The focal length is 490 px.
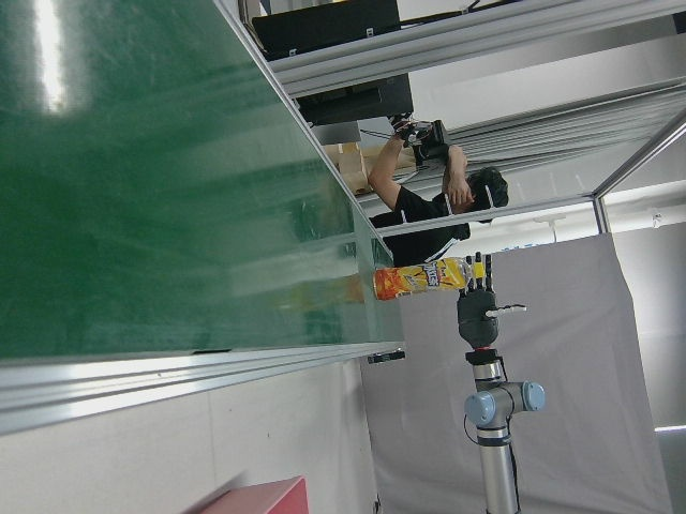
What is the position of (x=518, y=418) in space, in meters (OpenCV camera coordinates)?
(0.562, 0.525, 1.604)

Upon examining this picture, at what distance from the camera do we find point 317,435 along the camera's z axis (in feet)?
3.73

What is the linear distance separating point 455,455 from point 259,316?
1.49 metres

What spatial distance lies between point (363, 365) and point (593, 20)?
53.98 inches

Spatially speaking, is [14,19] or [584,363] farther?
[584,363]

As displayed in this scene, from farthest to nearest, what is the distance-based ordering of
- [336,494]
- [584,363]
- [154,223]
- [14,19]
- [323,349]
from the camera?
[584,363] > [336,494] > [323,349] > [154,223] > [14,19]

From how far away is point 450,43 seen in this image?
0.63m

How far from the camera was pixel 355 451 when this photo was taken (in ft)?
4.86

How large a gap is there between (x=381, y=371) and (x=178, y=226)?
5.164ft

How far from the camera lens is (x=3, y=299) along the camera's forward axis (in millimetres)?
140

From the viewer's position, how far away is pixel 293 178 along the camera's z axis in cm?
49.1

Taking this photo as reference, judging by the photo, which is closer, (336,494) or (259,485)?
(259,485)

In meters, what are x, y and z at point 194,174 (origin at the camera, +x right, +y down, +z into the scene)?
(-0.082, -0.045, 0.268)

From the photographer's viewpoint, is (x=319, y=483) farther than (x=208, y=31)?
Yes

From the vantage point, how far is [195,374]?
0.24 meters

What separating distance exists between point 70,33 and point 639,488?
1.84m

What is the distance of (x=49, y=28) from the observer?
17.4cm

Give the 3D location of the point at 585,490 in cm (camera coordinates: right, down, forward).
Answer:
(74.4, 72.5, 152.1)

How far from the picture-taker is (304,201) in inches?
20.81

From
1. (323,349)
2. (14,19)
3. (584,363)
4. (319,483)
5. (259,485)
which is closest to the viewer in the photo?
(14,19)

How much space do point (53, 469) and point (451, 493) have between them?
1.47 m

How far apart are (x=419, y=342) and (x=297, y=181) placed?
4.322ft

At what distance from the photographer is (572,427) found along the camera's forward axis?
5.126 ft
